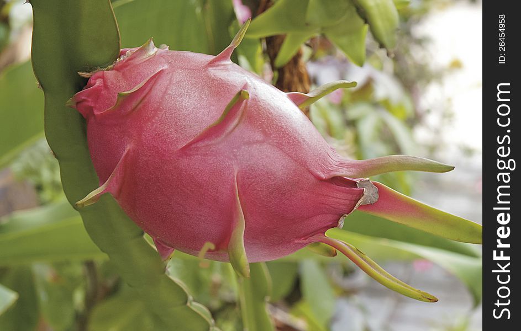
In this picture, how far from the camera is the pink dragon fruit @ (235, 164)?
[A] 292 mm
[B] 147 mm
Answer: [A]
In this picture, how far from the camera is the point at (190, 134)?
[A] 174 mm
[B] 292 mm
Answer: [B]
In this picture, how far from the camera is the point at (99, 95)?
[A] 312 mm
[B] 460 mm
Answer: [A]
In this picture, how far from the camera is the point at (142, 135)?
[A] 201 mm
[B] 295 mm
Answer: [B]
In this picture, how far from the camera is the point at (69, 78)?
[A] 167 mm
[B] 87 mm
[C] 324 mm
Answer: [C]
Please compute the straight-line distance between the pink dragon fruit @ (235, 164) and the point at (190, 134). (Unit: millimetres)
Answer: 20 mm
